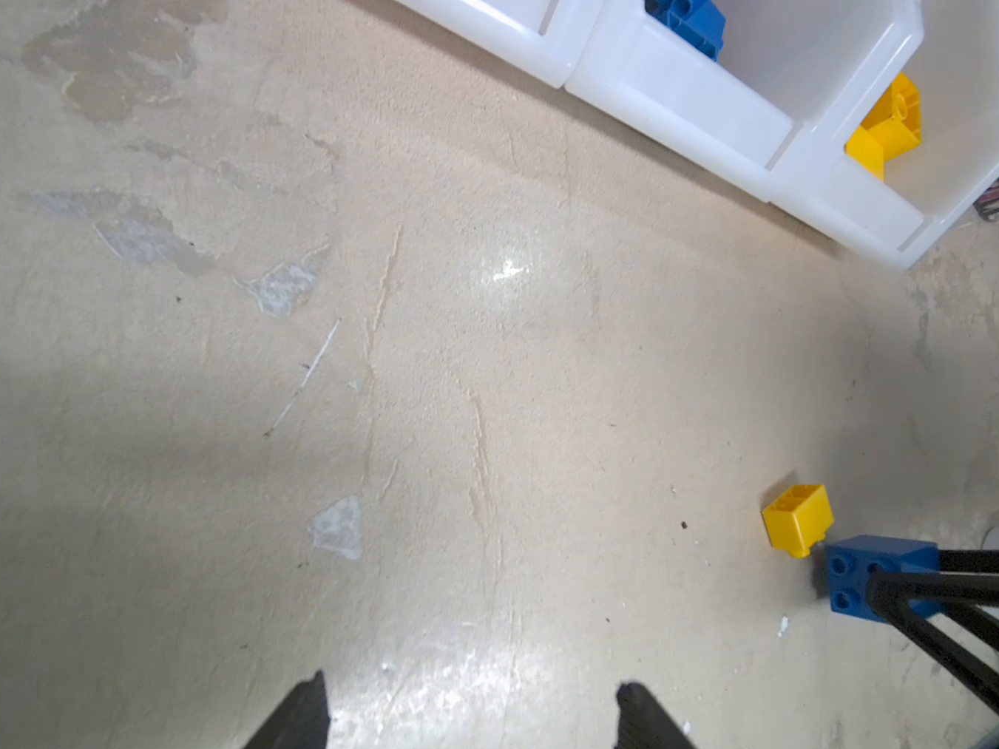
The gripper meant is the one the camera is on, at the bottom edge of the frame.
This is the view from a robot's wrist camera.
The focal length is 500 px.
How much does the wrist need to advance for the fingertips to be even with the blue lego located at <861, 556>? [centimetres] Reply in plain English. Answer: Measured along the approach axis, the fingertips are short of the blue lego located at <861, 556> by 12.7 centimetres.
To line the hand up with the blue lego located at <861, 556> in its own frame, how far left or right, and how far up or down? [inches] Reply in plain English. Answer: To line the gripper up with the blue lego located at <861, 556> in its own frame, it should move 7.5 inches to the right and 2.9 inches down.
